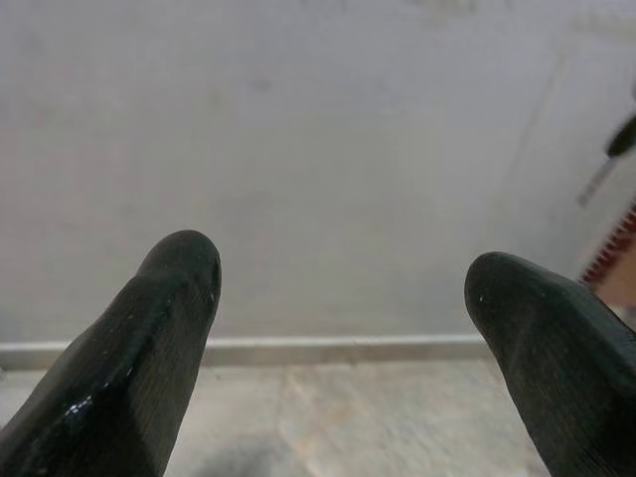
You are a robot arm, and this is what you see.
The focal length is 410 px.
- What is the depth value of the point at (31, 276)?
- 31.8 inches.
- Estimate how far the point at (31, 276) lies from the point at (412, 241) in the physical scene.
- 31.3 inches.
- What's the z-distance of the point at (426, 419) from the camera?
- 38.3 inches.
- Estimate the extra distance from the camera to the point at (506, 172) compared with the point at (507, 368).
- 28.7 inches.
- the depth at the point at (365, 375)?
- 41.4 inches.
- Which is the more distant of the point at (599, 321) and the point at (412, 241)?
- The point at (412, 241).
